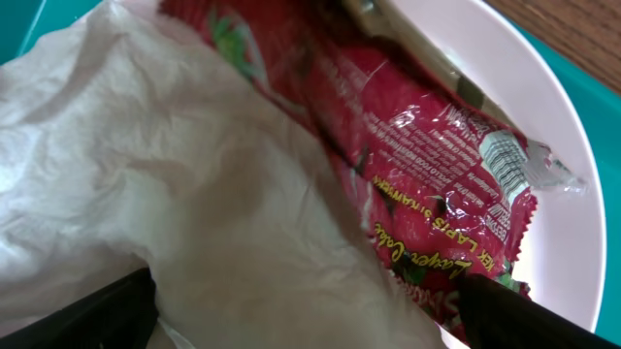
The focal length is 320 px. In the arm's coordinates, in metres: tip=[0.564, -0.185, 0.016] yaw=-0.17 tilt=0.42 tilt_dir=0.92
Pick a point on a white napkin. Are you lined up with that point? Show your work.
White napkin: at (165, 174)
Where the gripper would land: (308, 286)
Offset right in the image: about -0.040 m
Offset up in the image: about 0.034 m
Image right, in the arm's axes = (cos(yaw), sin(yaw)) = (cos(-0.17), sin(-0.17)) = (0.986, -0.169)
Image up, in the arm's axes = (-sin(yaw), cos(yaw)) = (0.169, 0.986)
Move = offset right * image right + offset up * image up = -0.040 * (0.986, -0.169) + 0.034 * (0.169, 0.986) = (-0.034, 0.040) m
New position = tip + move = (0.564, -0.185) + (-0.034, 0.040) = (0.530, -0.145) m
Length of the move = sqrt((-0.034)^2 + 0.040^2) = 0.052 m
Lined up (within 0.02 m)? 0.052 >= 0.02, so no
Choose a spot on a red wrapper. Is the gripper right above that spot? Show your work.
Red wrapper: at (428, 159)
Where the gripper would land: (308, 286)
Offset right in the image: about 0.031 m
Offset up in the image: about 0.040 m
Image right, in the arm's axes = (cos(yaw), sin(yaw)) = (cos(-0.17), sin(-0.17)) = (0.986, -0.169)
Image up, in the arm's axes = (-sin(yaw), cos(yaw)) = (0.169, 0.986)
Move = offset right * image right + offset up * image up = 0.031 * (0.986, -0.169) + 0.040 * (0.169, 0.986) = (0.037, 0.034) m
New position = tip + move = (0.564, -0.185) + (0.037, 0.034) = (0.601, -0.151) m
Length of the move = sqrt(0.037^2 + 0.034^2) = 0.050 m
Lined up (within 0.02 m)? 0.050 >= 0.02, so no
